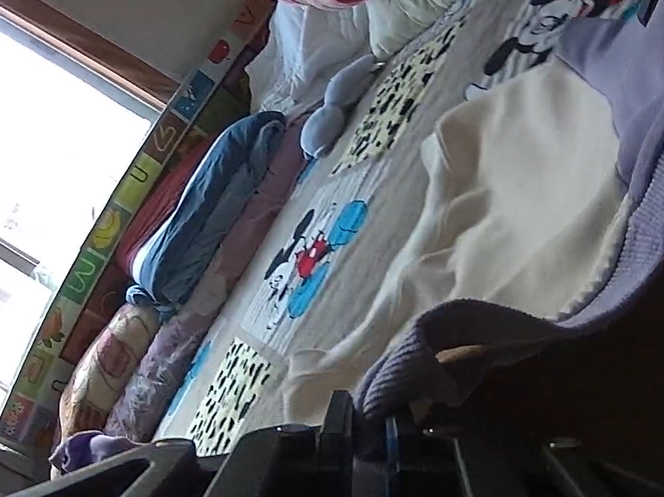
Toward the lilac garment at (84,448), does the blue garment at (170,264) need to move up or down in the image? Down
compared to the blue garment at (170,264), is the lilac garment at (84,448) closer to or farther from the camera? Closer
